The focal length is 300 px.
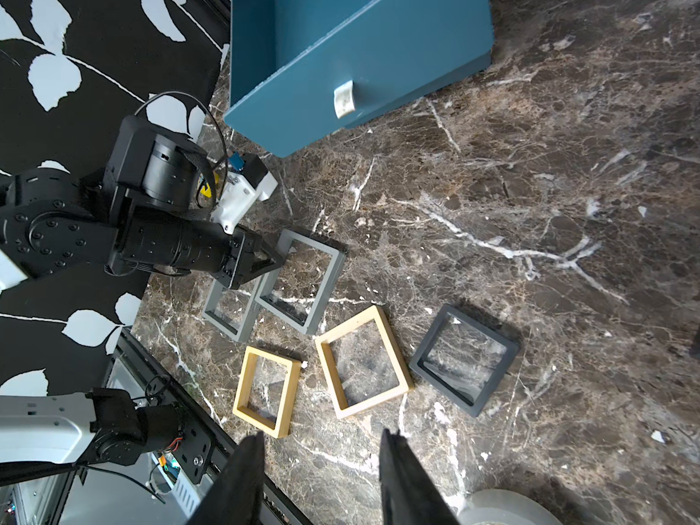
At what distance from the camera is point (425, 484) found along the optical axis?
0.236 feet

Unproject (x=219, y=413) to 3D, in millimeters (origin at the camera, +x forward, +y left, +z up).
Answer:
(440, 200, -216)

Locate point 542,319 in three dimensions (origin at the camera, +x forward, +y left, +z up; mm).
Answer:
(284, -165, -47)

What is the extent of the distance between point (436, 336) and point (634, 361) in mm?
141

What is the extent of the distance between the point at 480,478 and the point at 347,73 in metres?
0.32

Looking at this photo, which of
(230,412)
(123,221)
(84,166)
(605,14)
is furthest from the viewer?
(84,166)

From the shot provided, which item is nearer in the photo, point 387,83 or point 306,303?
point 387,83

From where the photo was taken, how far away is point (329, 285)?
0.39 m

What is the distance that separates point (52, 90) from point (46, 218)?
18.81 inches

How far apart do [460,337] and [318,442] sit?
0.20 m

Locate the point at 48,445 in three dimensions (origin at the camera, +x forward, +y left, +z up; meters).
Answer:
(0.299, 0.337, -0.190)

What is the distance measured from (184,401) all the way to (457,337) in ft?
1.45

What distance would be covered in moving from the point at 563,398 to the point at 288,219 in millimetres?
373

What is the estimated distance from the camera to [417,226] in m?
0.36

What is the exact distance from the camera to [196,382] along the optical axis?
48.0 cm

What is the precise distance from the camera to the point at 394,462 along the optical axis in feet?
0.26

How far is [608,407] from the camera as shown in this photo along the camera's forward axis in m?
0.25

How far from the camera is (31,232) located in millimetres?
197

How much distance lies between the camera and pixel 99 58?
1.738ft

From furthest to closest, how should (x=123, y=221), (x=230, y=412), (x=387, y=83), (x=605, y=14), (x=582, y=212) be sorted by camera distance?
(x=230, y=412), (x=605, y=14), (x=582, y=212), (x=123, y=221), (x=387, y=83)

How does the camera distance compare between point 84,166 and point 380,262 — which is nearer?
point 380,262

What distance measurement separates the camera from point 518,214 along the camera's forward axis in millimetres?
314

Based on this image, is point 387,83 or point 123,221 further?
point 123,221
